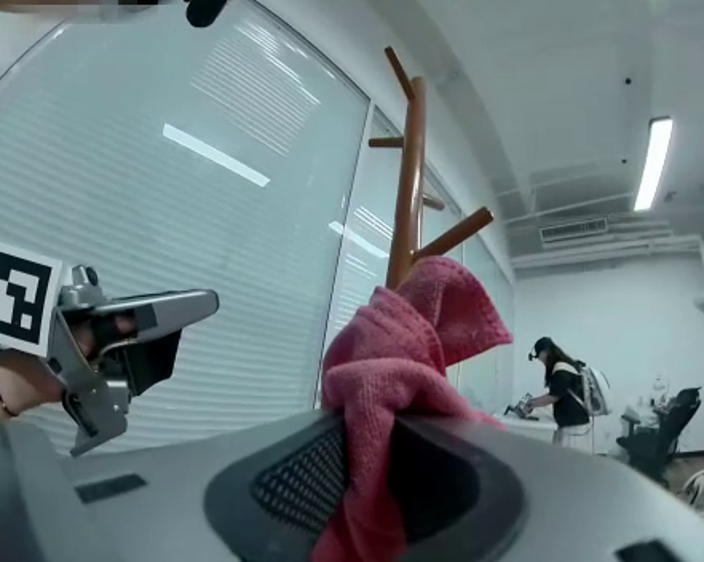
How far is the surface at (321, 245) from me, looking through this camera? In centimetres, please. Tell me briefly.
Approximately 75.1 cm.
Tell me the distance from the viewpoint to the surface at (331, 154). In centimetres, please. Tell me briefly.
Depth: 81.6 cm.
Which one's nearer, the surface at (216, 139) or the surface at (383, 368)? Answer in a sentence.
The surface at (383, 368) is nearer.
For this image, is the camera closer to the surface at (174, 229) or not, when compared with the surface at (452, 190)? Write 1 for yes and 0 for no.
1
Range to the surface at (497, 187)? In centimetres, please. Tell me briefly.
About 233.8 cm.
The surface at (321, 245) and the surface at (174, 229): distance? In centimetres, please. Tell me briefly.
40.9 cm
